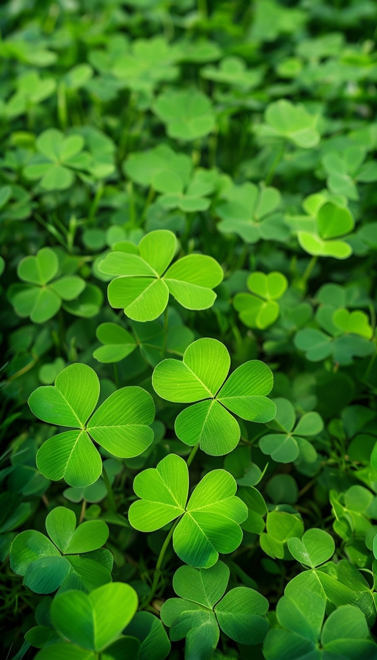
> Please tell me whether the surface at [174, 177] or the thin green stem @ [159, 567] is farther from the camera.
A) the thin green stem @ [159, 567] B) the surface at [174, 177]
B
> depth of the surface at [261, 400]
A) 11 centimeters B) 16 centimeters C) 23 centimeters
B
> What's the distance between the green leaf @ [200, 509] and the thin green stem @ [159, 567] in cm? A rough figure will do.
2 centimeters
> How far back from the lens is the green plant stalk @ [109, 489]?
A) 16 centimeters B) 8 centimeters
A
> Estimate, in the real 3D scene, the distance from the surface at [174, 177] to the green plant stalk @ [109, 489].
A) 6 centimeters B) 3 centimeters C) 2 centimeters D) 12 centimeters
D
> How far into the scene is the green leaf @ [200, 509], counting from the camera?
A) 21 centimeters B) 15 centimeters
B
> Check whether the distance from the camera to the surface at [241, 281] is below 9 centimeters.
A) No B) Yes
A
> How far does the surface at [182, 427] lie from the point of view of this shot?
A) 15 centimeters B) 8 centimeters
A
